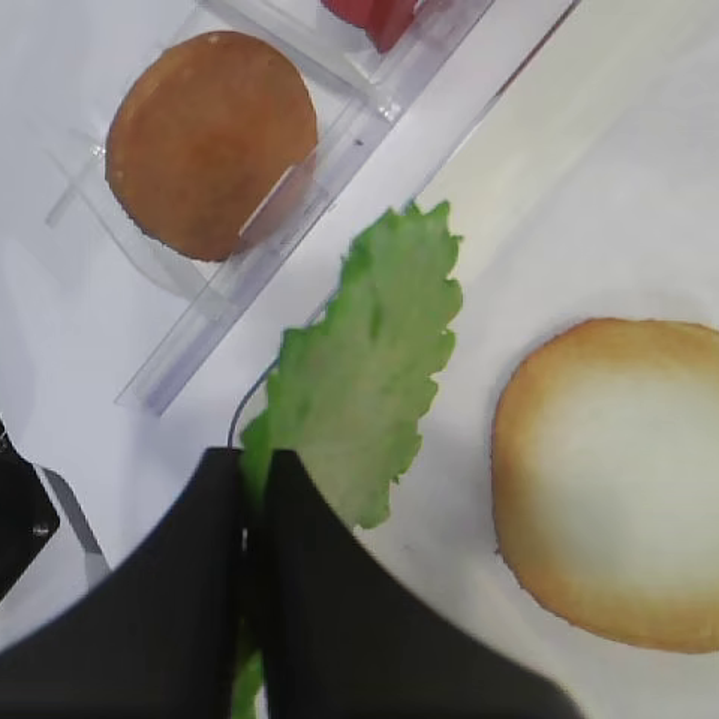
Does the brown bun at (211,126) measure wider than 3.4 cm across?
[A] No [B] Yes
[B] Yes
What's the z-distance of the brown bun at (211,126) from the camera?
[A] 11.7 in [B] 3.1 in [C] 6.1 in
[A] 11.7 in
